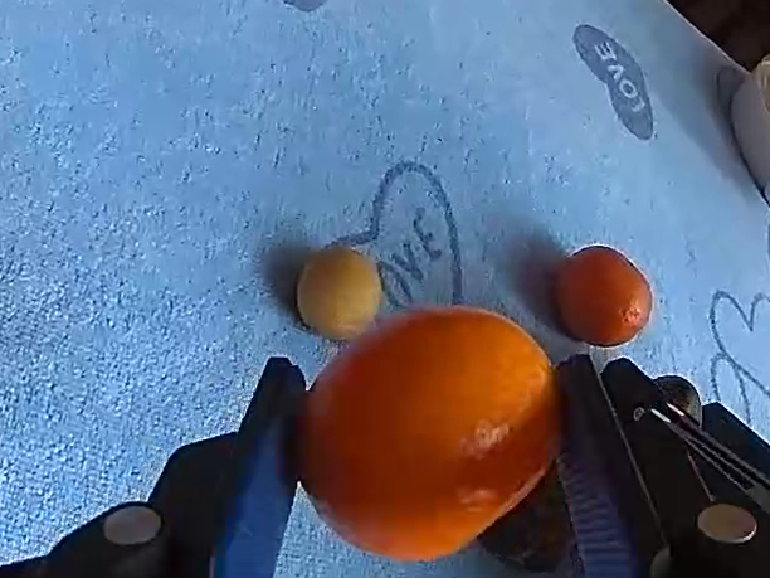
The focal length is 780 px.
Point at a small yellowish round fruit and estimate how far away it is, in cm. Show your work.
Location: (342, 282)
Edge pixels: (297, 293), (381, 293)
Span in the image = 381 - 297 = 84 px
True span: about 2.4 cm
Distance = focal length * true span / span in the image = 780 * 2.4 / 84 = 22.3 cm
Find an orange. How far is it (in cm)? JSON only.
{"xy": [433, 418], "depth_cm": 9.9}
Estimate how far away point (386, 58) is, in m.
0.31
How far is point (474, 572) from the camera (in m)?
0.21
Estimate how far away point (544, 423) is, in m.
0.11
